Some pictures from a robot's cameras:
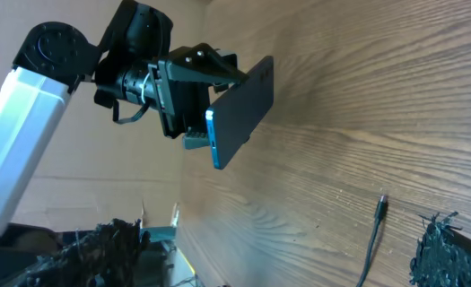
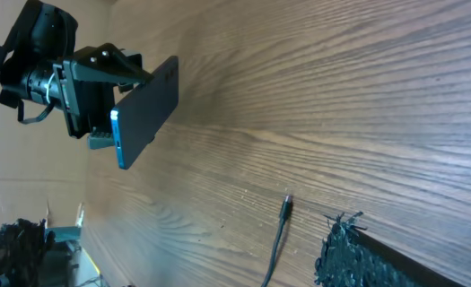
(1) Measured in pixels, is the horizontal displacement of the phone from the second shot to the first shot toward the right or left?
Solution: right
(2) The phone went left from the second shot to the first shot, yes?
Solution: no
